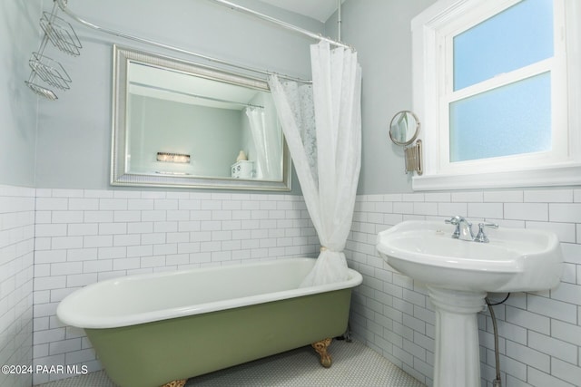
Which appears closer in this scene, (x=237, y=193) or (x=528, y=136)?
(x=528, y=136)

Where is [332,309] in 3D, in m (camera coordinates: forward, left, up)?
(1.76, -0.28, -0.76)

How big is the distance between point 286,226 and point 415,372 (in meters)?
1.37

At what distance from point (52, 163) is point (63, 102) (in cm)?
39

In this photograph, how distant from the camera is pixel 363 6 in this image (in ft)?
7.01

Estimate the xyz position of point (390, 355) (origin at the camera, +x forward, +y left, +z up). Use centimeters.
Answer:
(187, -70, -113)

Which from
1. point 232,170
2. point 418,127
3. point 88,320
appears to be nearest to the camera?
point 88,320

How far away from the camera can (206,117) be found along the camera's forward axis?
2135 mm

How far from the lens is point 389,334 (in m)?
1.88

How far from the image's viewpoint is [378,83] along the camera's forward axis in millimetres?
2008

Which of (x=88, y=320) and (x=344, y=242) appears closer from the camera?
(x=88, y=320)

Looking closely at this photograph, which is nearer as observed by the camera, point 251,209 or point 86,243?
point 86,243

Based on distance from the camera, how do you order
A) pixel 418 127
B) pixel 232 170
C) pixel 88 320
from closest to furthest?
pixel 88 320 → pixel 418 127 → pixel 232 170

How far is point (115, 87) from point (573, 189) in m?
2.52

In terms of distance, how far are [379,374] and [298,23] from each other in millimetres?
2886

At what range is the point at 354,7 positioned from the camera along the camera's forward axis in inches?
87.6

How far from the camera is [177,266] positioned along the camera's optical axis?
6.54ft

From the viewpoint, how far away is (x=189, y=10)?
2.05 metres

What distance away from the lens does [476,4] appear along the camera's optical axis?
147 centimetres

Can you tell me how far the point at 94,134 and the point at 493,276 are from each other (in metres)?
2.26

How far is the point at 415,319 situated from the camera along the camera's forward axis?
1.70 m

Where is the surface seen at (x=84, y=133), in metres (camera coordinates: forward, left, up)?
(1.75, 1.34, 0.39)

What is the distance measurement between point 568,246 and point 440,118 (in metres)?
0.93
